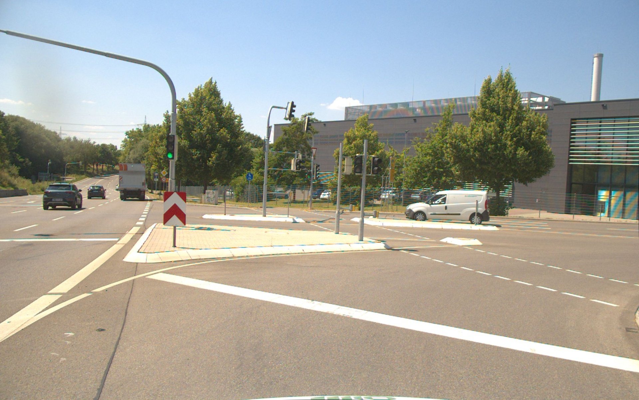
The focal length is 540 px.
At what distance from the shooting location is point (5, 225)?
2049 cm

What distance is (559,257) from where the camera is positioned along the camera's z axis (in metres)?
17.0

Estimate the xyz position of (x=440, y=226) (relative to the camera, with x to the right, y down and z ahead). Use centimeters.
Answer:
(588, 142, 2737)

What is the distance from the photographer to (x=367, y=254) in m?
15.0

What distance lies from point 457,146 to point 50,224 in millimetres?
26669

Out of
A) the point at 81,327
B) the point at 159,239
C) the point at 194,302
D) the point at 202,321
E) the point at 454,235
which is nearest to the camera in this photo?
the point at 81,327

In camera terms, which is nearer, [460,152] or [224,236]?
[224,236]

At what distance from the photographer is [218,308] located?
7095 mm

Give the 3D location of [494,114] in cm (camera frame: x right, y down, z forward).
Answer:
(1167, -542, 3707)

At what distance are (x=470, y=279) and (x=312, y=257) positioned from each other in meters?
4.05

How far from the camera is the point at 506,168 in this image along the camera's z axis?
37.0m

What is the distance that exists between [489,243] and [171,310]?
16.1m

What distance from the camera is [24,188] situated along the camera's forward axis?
74976 mm

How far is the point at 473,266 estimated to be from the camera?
44.7 feet

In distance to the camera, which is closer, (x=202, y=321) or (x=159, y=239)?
(x=202, y=321)

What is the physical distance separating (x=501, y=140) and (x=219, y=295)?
107 feet

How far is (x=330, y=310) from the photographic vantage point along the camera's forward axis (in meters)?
7.26

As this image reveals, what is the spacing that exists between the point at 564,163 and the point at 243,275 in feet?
188

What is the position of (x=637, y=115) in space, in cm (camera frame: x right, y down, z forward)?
(3161, -785, 5429)

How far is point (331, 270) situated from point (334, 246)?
14.3 feet

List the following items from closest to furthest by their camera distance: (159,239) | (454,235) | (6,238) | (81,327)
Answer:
(81,327)
(159,239)
(6,238)
(454,235)

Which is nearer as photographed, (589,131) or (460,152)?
(460,152)

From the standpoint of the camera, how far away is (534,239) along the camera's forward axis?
2251 cm
